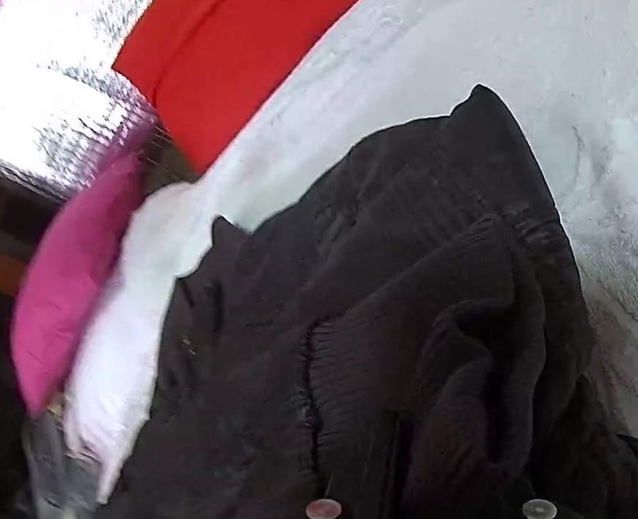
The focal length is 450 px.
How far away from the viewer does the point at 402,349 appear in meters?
0.137

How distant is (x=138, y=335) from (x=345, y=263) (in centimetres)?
47.1

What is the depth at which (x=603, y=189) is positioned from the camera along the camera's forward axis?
145 millimetres

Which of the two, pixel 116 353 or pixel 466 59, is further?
pixel 116 353

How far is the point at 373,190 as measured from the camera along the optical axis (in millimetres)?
219

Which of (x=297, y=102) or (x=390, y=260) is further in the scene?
(x=297, y=102)

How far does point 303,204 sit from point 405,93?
9.9 cm

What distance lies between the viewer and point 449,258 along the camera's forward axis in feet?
0.469

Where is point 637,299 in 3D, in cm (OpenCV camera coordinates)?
(10.3, 1.1, 12.1)

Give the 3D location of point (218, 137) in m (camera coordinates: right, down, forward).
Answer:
(-0.159, -0.185, 0.665)

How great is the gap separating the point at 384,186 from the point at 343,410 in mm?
103

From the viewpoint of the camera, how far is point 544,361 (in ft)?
0.334

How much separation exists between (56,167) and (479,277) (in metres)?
1.072

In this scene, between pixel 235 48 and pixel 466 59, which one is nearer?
pixel 466 59

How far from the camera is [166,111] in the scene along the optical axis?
0.734 meters

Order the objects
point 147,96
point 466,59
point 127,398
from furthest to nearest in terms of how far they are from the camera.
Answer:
point 147,96 → point 127,398 → point 466,59

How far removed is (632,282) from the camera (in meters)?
0.124

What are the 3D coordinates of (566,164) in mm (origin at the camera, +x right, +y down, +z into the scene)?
(99, -41, 162)

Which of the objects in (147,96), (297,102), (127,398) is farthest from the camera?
(147,96)

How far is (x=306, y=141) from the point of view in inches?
14.23

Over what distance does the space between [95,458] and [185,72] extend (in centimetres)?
70.7

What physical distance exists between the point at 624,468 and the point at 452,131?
143mm

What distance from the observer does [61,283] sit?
0.582m
